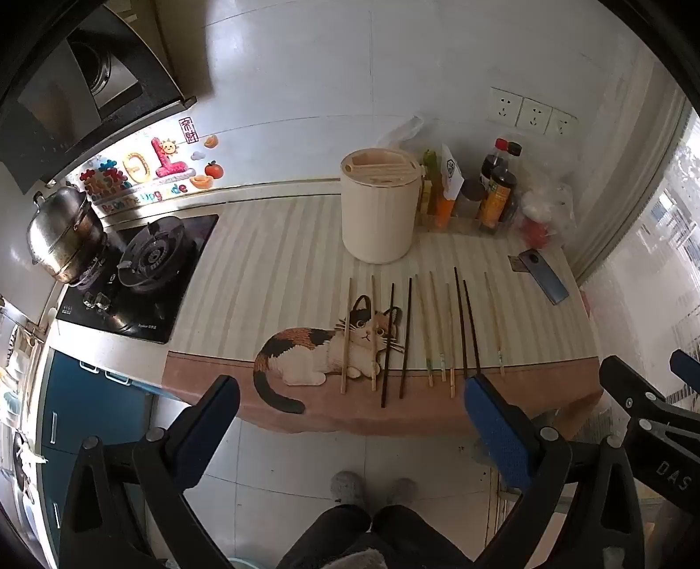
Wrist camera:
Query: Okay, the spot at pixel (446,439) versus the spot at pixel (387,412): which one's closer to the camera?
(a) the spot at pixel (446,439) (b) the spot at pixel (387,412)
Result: b
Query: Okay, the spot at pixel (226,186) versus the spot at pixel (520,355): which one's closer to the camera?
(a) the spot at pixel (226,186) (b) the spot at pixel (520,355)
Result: b
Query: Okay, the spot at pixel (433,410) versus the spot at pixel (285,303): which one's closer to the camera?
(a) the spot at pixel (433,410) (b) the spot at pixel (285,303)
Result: a
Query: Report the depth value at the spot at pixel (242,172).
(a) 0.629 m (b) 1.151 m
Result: a
